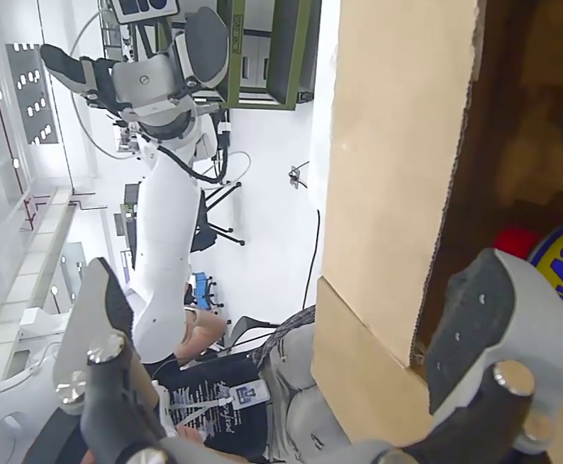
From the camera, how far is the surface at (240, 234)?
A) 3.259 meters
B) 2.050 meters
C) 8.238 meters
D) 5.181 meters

A

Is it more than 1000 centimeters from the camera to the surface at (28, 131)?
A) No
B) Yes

A

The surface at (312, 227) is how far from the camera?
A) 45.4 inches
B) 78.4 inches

B

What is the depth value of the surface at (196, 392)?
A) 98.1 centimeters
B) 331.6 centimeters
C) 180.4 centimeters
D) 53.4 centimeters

A

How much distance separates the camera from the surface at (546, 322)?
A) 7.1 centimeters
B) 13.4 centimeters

A

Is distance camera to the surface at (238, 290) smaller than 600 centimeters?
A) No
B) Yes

B

